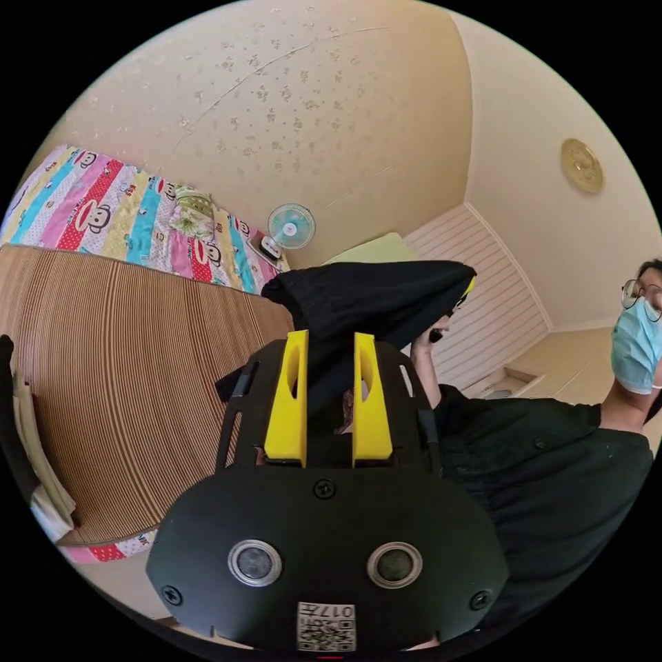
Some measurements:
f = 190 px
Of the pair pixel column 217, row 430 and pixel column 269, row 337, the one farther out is pixel column 269, row 337.
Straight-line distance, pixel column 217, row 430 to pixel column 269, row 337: 0.655m.
